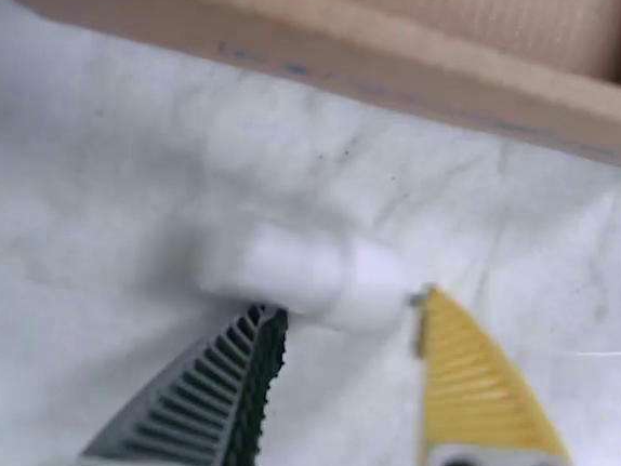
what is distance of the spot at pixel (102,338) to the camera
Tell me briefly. 11.2cm.
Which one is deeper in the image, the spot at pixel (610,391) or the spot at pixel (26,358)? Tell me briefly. The spot at pixel (610,391) is deeper.
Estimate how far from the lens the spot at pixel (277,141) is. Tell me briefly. The spot at pixel (277,141) sits about 11.2cm away.
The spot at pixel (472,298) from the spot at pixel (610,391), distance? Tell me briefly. I get 5.7cm.
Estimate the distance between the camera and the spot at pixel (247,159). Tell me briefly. Roughly 11.1cm from the viewpoint.
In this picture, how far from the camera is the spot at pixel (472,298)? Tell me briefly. 13.0cm or so.
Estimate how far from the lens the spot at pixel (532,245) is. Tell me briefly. 13.0cm.
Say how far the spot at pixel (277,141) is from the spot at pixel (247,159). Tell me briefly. roughly 0.8cm
